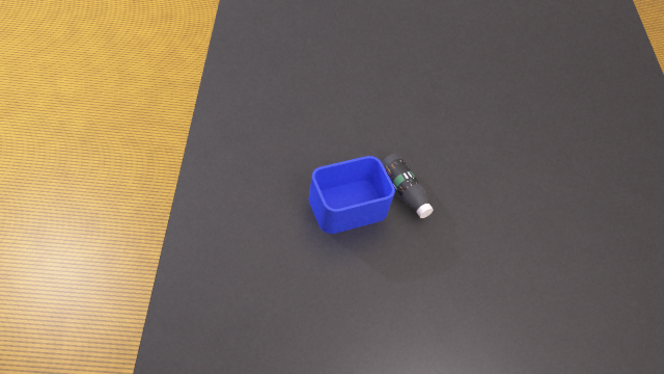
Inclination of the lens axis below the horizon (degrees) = 53
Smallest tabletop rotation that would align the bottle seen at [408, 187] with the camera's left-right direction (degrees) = 62
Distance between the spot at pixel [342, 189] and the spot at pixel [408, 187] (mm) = 132
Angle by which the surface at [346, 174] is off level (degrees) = 90
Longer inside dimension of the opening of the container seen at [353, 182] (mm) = 134
